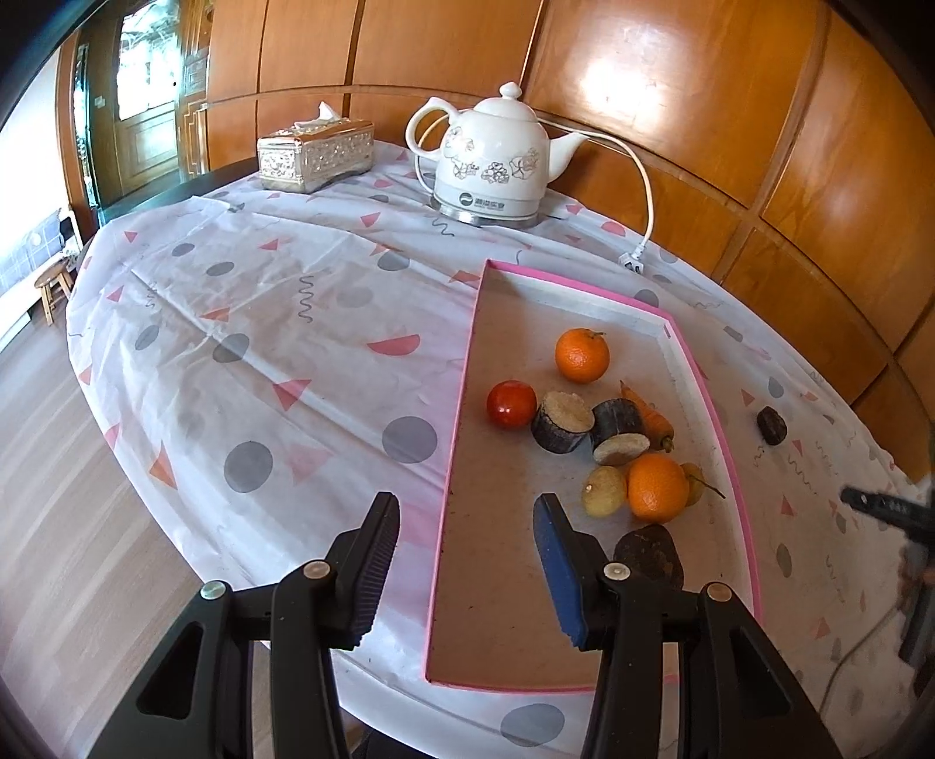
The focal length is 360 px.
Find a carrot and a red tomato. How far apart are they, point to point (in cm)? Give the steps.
Carrot: at (652, 415), depth ≈ 22.0 cm
Red tomato: at (512, 403), depth ≈ 20.0 cm
Gap in the image plane ≈ 10.1 cm
Depth gap = 22.0 - 20.0 = 2.0 cm
Straight-line distance = √(gap in the image plane² + depth gap²) = √(10.1² + 2.0²) = 10.3 cm
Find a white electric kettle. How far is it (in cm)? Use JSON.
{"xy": [491, 169], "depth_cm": 35.6}
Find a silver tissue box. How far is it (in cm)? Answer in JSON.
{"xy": [316, 153], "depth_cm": 39.6}
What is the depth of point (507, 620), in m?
0.145
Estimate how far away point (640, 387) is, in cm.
26.4
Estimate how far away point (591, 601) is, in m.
0.069
